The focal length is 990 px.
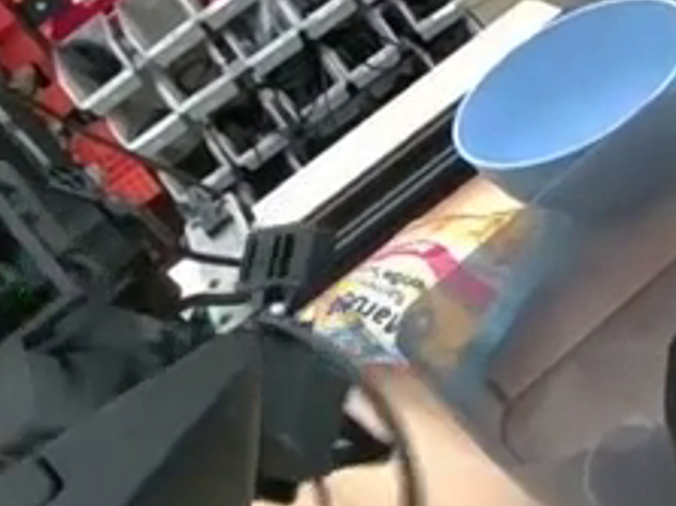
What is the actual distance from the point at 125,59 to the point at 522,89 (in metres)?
1.710

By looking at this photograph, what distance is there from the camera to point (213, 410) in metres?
0.086

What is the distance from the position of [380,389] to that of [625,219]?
6.63 inches

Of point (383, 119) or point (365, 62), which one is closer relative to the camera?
point (383, 119)

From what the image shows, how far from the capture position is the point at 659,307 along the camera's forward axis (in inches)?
19.22

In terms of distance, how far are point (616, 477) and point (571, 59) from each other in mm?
336

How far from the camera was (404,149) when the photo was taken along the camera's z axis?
0.731 meters

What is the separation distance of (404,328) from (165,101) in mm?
1857

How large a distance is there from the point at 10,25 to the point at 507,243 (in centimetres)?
192.5

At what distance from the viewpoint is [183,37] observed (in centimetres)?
216.2

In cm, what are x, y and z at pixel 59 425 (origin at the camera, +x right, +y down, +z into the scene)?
(-9.1, 5.6, 32.5)

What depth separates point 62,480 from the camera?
0.072 meters

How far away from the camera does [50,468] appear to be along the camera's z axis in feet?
0.241

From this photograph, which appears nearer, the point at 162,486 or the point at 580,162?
the point at 162,486

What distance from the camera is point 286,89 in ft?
7.516

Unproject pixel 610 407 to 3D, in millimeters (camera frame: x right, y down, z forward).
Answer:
(129, 73, 463)

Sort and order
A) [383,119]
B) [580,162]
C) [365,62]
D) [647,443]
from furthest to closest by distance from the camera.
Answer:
[365,62]
[383,119]
[580,162]
[647,443]

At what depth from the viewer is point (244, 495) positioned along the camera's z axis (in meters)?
0.099

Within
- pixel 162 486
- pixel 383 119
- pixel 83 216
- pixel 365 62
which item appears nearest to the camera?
pixel 162 486

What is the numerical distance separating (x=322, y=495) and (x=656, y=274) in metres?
0.212

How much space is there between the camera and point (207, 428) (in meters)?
0.084

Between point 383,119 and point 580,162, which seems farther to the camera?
point 383,119

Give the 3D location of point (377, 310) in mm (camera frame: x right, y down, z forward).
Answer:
(21, 30, 527)
